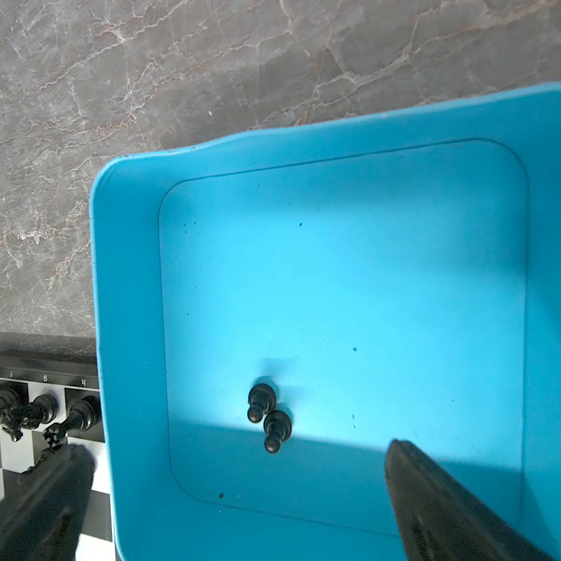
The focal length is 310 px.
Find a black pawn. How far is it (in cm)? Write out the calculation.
Pixel: (261, 398)
Edges: (261, 420), (262, 383)
Size in the image = √((262 − 261)² + (420 − 383)²) = 37 px
True size ≈ 2.0 cm
Distance = focal length × true size / size in the image = 310 × 2.0 / 37 = 16.8 cm
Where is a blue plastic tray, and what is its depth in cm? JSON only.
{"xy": [394, 263], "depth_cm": 15.5}
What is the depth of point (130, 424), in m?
0.160
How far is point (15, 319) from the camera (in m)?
0.238
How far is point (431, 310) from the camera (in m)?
0.151
